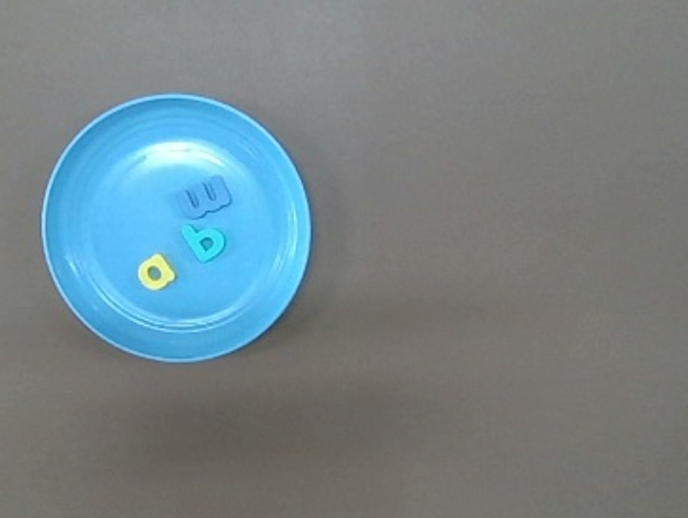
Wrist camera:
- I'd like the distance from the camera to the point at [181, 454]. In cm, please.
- roughly 58.1 cm
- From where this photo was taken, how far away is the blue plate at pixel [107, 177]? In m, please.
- roughly 0.534 m
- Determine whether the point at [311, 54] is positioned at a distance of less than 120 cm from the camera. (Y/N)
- Y
